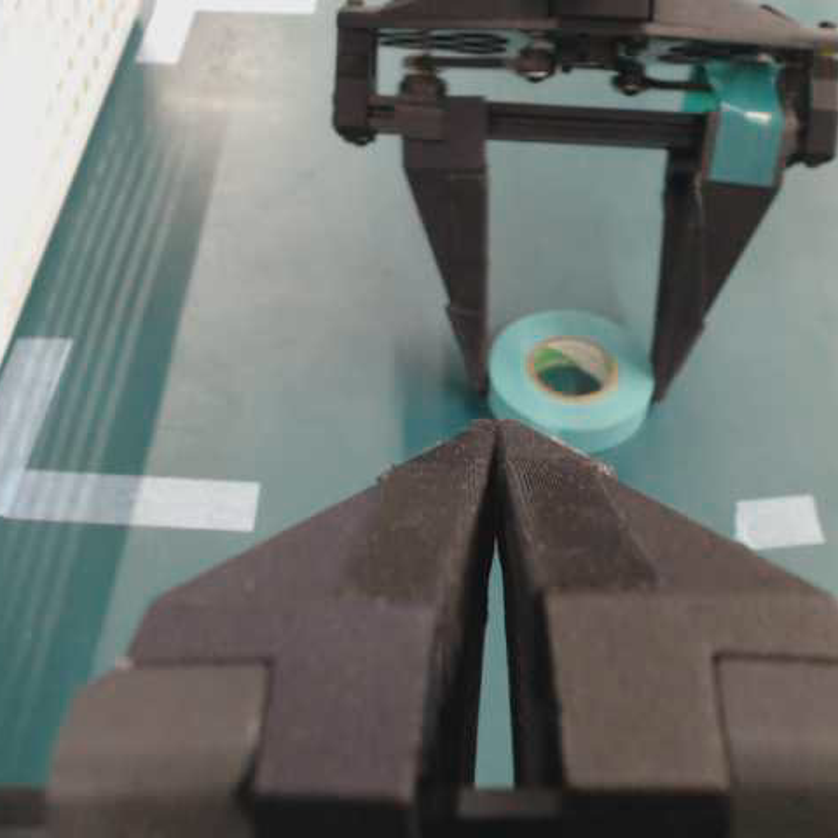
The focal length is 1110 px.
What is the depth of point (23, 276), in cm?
36.8
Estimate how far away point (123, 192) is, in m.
0.420
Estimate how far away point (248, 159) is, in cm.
44.0
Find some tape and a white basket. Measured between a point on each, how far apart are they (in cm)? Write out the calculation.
Tape: pixel (570, 374), depth ~ 36.8 cm
White basket: pixel (14, 70), depth ~ 33.9 cm
Difference across the image ~ 19.6 cm
Depth difference = 36.8 - 33.9 = 2.9 cm
Straight-line distance = sqrt(difference across the image**2 + depth difference**2) = sqrt(19.6**2 + 2.9**2) = 19.8 cm
